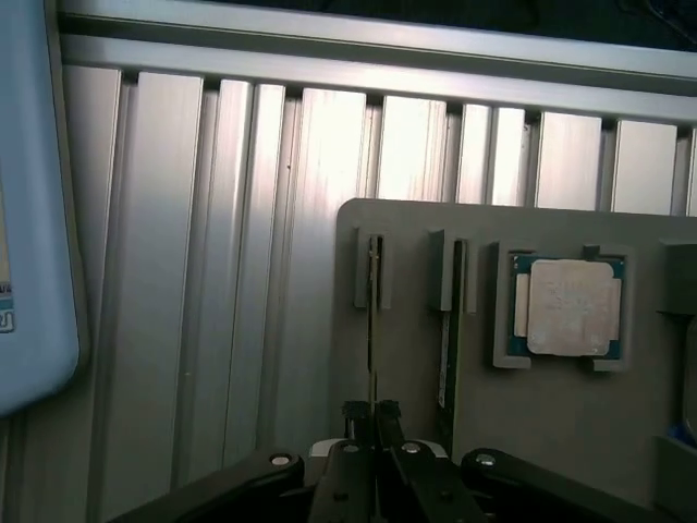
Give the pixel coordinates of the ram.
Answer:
(375, 315)

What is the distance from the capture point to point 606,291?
193 mm

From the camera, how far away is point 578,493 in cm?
8.6

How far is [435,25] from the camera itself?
21.3 centimetres

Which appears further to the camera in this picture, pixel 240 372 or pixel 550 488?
pixel 240 372

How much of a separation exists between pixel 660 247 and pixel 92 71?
29.1 centimetres

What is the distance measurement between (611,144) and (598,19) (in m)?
1.135

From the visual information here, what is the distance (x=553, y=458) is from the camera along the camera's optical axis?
0.206 metres

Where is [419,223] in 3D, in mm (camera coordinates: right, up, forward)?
(35, 20, 205)

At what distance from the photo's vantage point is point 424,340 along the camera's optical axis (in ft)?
0.666

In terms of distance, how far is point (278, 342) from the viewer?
20.8 centimetres

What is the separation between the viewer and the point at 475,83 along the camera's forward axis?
214mm

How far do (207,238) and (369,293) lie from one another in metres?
0.085

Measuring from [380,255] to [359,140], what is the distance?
65mm

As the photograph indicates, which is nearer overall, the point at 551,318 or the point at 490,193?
the point at 551,318

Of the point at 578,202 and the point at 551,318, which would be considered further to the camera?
the point at 578,202

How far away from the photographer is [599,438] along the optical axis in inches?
8.13

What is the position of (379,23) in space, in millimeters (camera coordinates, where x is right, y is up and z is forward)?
(16, 121, 211)
